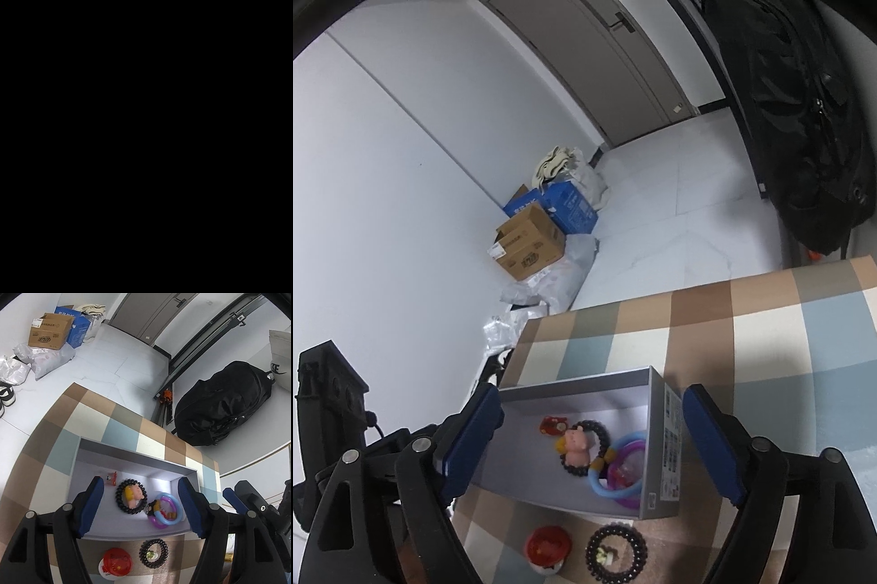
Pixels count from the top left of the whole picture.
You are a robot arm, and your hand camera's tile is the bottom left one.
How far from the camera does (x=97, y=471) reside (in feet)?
0.58

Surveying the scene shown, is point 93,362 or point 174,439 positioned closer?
point 174,439

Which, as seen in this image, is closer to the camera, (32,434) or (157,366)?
(32,434)

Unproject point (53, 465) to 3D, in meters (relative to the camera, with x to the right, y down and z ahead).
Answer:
(-0.119, 0.033, 0.147)

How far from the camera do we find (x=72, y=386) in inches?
8.77

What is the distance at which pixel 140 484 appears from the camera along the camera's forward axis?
7.89 inches

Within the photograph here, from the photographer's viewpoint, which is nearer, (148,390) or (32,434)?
(32,434)

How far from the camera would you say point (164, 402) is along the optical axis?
3.620 feet

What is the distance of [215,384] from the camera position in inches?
18.28

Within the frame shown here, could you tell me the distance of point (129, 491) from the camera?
0.17m

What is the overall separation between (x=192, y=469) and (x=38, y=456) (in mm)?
224

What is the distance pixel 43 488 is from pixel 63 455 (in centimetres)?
5.3

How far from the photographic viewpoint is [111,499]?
0.17 m

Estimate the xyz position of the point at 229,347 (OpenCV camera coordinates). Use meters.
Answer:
(0.620, -0.678, 0.704)

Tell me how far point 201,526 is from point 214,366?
1044 mm

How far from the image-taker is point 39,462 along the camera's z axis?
0.14 m

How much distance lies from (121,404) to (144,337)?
1.71 m
